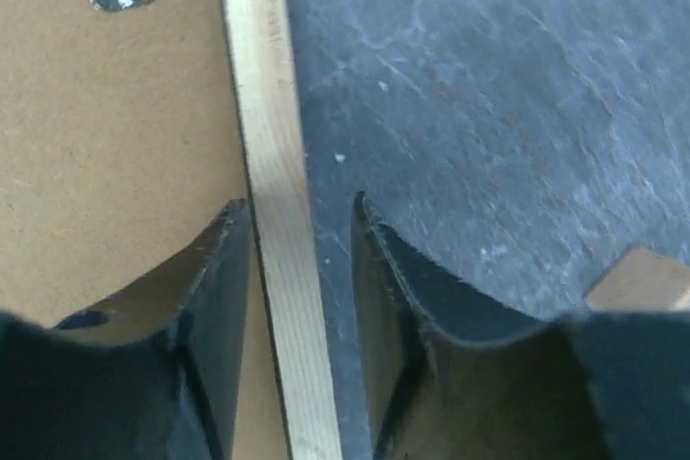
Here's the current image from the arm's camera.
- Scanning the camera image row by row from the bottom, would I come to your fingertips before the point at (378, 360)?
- No.
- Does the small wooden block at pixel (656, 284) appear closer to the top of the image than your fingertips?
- No.
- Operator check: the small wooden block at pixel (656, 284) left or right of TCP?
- Right.
